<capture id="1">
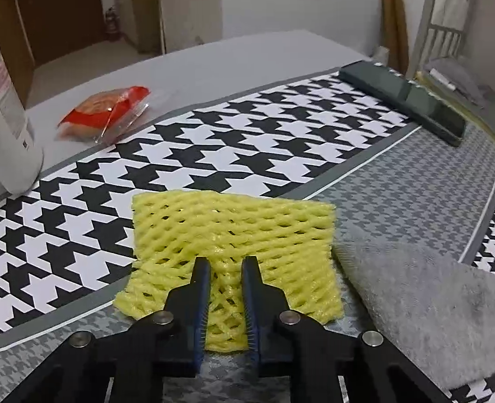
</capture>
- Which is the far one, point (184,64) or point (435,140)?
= point (184,64)
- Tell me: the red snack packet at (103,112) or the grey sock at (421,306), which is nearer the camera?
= grey sock
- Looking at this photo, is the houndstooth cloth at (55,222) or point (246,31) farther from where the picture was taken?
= point (246,31)
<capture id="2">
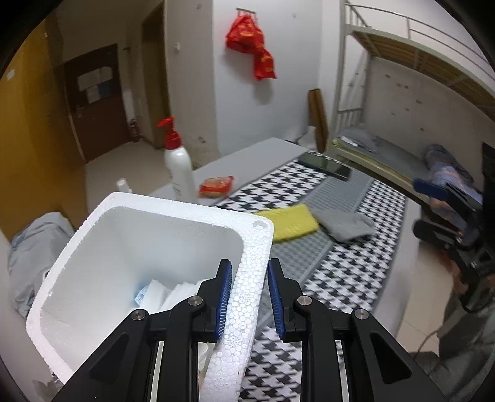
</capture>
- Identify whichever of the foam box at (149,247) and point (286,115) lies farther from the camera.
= point (286,115)
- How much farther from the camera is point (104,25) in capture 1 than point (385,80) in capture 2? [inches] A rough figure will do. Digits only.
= 49
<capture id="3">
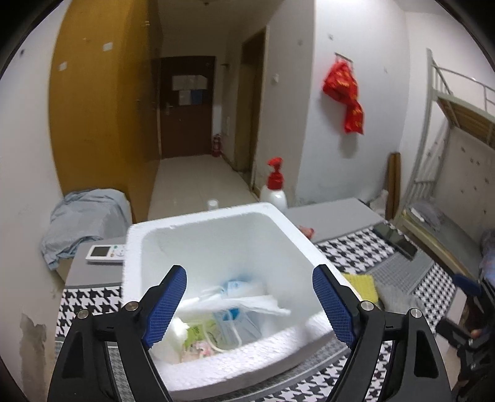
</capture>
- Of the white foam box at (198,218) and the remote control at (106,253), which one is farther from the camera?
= remote control
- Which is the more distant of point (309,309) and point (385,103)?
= point (385,103)
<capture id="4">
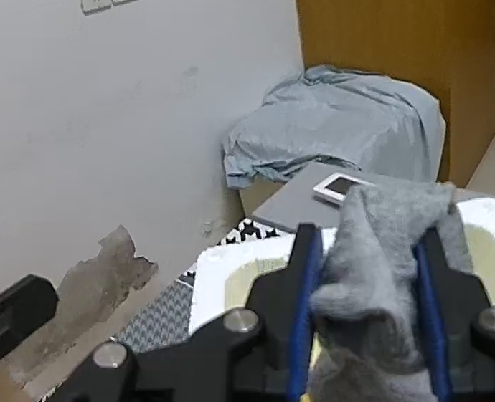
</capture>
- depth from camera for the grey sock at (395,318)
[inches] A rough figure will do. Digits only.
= 4
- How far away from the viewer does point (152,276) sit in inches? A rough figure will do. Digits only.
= 53
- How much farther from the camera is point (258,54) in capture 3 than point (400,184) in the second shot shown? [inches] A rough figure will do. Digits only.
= 30
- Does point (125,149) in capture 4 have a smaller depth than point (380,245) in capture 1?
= no
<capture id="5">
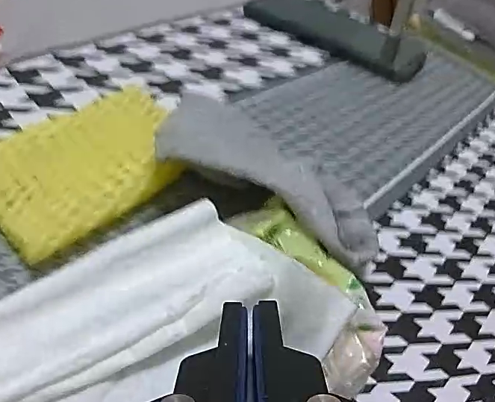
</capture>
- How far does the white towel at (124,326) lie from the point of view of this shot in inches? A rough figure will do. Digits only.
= 5
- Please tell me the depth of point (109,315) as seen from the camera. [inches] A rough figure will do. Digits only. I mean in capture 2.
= 6
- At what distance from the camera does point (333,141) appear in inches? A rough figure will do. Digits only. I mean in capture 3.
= 54
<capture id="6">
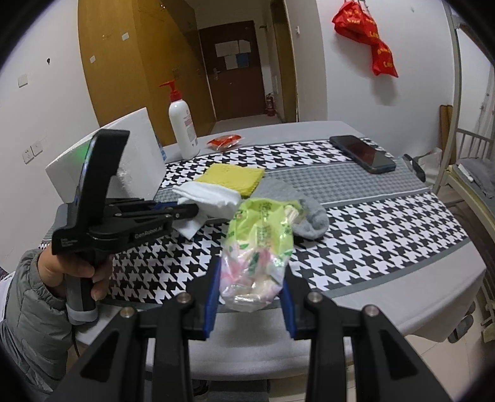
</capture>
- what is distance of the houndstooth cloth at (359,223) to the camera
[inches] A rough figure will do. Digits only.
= 9
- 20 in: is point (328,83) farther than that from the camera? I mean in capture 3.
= yes
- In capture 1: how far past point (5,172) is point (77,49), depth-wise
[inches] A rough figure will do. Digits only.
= 94
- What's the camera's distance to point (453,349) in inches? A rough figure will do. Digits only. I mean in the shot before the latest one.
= 7
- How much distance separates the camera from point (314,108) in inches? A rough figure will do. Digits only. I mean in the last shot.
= 57
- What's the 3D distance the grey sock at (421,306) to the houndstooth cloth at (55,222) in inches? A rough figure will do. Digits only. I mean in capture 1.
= 9
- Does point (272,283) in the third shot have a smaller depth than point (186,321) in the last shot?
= no
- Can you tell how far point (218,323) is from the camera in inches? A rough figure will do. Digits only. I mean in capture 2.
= 3
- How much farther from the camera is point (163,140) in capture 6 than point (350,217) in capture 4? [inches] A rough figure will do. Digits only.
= 53
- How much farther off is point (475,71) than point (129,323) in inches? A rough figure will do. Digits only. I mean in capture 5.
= 43
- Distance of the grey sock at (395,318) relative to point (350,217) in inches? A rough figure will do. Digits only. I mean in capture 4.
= 1
